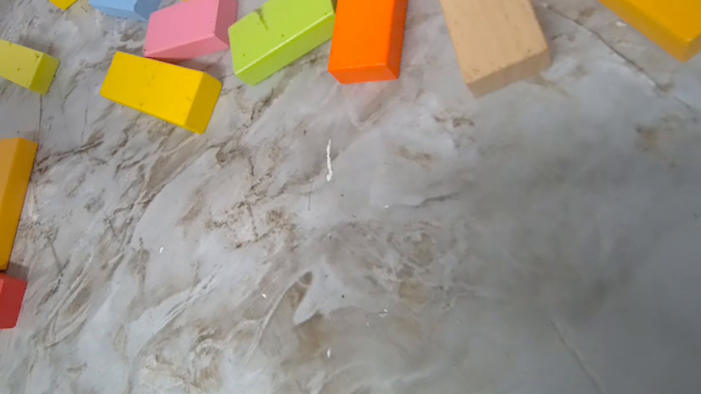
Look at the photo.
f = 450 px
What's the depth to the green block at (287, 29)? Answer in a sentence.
I'd say 21.9 cm.

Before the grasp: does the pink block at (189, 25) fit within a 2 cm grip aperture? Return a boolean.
False

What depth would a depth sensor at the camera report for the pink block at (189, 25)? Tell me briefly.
Approximately 25.9 cm.

